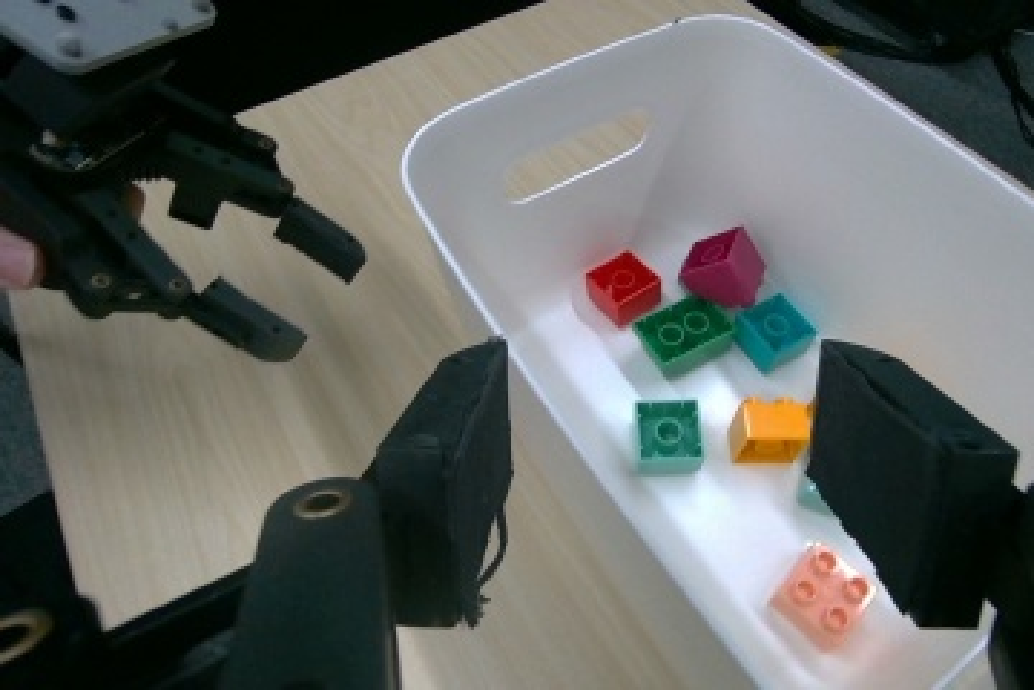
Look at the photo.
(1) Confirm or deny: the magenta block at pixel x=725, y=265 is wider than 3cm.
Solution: yep
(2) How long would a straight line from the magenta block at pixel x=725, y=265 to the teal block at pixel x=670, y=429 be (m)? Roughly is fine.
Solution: 0.09
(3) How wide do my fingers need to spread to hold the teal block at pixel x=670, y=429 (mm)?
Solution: 30
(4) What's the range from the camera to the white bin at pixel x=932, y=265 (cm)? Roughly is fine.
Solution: 27
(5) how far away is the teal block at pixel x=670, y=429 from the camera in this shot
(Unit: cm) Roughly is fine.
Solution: 31
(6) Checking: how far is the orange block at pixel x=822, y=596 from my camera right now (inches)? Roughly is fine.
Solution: 10
